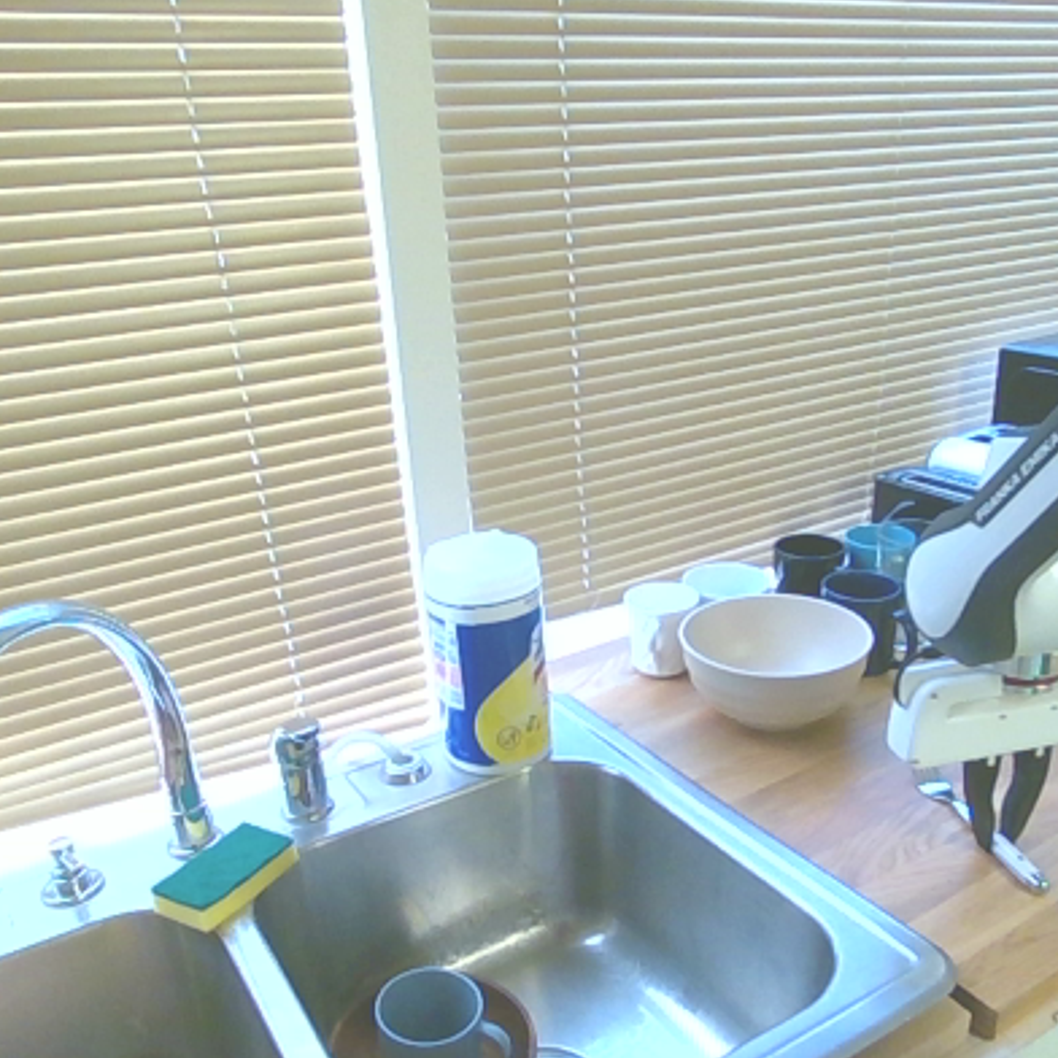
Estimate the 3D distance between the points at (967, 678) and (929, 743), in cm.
5.6
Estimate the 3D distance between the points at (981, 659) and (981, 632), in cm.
2.4
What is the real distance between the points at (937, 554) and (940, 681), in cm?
15.9
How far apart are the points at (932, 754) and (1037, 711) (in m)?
0.089
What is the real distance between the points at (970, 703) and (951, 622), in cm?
17.3
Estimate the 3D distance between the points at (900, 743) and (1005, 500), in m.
0.261
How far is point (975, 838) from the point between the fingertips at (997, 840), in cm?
2.1
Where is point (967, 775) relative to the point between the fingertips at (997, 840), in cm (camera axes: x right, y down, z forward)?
-3.6, -5.8, -2.8
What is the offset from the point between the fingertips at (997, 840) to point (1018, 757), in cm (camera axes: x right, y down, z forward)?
0.6, -7.2, -2.6
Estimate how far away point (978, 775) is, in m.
0.841
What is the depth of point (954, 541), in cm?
65.7
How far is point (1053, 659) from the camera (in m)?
0.774
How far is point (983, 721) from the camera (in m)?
0.814
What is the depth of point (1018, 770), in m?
0.861
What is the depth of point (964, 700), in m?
0.806
